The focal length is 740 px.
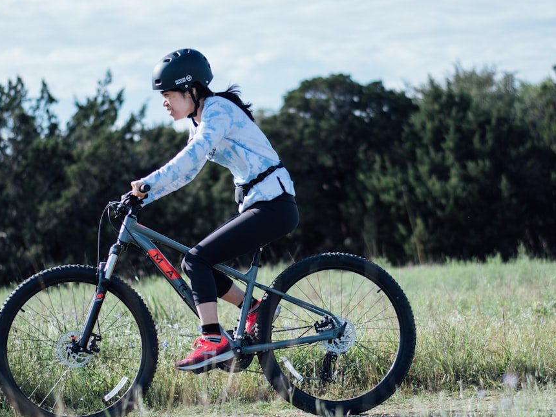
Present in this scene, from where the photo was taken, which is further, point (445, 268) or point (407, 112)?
point (407, 112)

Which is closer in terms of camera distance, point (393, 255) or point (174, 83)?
point (174, 83)

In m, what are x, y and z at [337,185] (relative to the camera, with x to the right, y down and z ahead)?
(3.48, -1.32, 42.77)

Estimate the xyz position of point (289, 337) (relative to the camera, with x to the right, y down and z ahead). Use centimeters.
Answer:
(7, 80, 455)

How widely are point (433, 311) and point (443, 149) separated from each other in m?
34.5

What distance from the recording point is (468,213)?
36759 mm

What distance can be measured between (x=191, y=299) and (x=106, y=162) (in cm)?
2820

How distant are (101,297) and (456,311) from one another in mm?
3195

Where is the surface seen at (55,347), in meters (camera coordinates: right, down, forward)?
(-1.27, 0.80, 4.23)

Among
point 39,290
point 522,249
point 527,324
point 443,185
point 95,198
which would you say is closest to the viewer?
point 39,290

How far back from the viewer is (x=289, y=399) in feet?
13.8

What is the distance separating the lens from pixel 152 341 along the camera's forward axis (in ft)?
13.8

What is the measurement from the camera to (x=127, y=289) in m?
4.21

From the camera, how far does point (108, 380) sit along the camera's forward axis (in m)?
4.53

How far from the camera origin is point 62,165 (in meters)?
32.5

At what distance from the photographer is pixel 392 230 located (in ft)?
129

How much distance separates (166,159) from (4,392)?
30.6 meters

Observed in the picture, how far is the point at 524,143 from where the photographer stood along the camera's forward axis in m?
38.2

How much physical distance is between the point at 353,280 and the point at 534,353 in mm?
1442

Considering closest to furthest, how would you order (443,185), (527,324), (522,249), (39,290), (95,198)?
(39,290), (527,324), (522,249), (95,198), (443,185)

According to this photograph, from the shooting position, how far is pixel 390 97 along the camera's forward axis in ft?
144

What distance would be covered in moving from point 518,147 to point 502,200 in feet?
11.4

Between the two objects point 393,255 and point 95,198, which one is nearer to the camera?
point 95,198
